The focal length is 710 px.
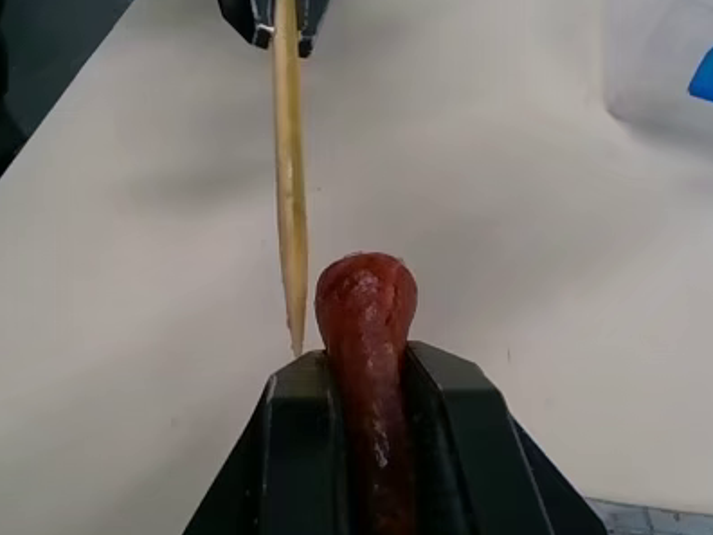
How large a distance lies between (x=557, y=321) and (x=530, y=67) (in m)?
0.130

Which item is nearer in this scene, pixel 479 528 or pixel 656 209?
pixel 479 528

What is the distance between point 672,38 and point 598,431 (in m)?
0.151

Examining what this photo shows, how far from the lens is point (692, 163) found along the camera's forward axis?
0.965ft

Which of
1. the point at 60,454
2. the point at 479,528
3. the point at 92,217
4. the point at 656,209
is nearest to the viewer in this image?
the point at 479,528

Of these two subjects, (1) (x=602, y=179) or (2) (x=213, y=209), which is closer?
(2) (x=213, y=209)

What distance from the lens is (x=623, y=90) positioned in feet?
0.960

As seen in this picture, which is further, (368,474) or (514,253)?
(514,253)

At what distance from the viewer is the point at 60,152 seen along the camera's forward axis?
22.7 centimetres

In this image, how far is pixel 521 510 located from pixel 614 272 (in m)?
0.202

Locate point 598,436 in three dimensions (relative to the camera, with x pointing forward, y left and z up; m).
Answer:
(0.205, -0.070, -0.049)

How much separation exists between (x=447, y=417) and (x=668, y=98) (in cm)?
25.4

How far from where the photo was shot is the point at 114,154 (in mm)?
232

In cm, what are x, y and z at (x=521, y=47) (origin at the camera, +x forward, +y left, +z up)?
(31.6, -7.1, 9.5)

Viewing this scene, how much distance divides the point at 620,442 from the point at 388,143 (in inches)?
5.09

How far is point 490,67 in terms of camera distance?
0.303 meters

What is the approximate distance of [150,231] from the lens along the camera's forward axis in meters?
0.216

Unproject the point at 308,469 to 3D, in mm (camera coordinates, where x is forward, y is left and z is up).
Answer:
(65, 4, -19)

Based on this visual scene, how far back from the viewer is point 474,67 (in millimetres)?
301

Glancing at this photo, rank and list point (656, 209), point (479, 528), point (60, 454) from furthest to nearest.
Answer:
point (656, 209), point (60, 454), point (479, 528)

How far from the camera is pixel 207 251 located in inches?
8.50

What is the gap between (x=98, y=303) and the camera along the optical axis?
197mm

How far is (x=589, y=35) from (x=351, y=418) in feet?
0.987
